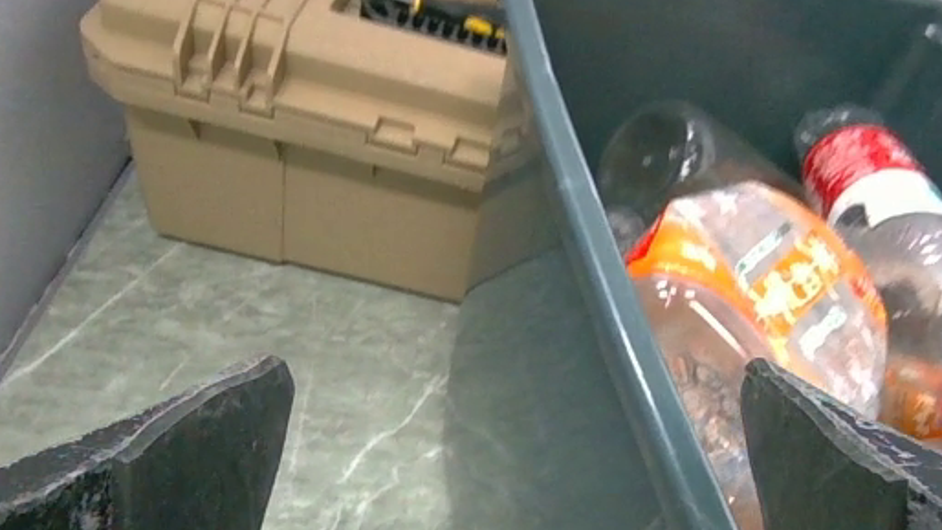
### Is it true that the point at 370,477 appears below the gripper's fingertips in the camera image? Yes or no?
Yes

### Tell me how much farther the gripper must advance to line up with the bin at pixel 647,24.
26.1 cm

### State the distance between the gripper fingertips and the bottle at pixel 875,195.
27.7 cm

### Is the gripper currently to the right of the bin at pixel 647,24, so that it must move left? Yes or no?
No

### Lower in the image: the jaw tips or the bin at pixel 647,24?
The jaw tips

